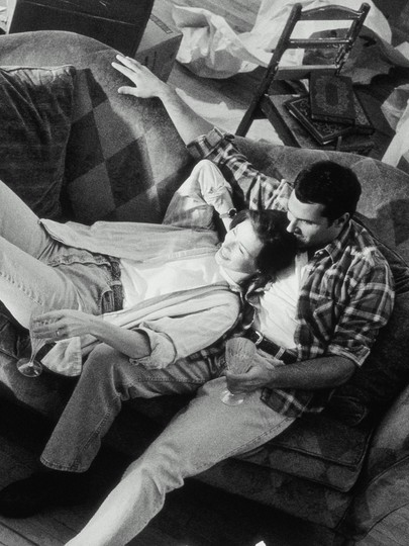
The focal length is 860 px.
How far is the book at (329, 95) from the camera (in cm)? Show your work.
Edge pixels: (332, 73), (332, 122)
True size ~ 18.7 cm
Size in the image = 122 - 73 = 49 px
Depth = focal length * true size / size in the image = 860 * 18.7 / 49 = 328.2 cm
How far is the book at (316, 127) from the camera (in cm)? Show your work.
Edge pixels: (285, 103), (342, 141)
True size ~ 25.1 cm
Size in the image = sqrt((342 - 285)**2 + (141 - 103)**2) = 69 px
Depth = focal length * true size / size in the image = 860 * 25.1 / 69 = 312.8 cm
